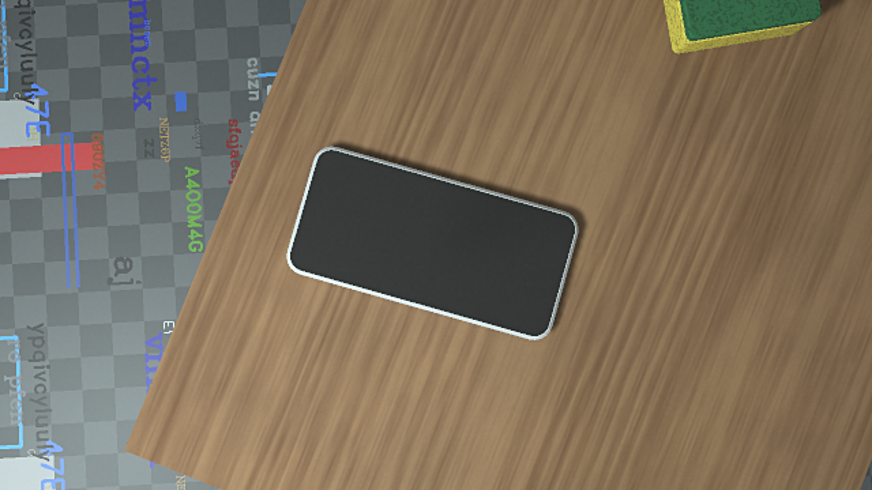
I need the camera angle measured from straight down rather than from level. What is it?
2°
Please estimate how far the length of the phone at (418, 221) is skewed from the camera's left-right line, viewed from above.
16°
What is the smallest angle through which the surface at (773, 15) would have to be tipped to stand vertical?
89°
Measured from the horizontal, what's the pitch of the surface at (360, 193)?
0°
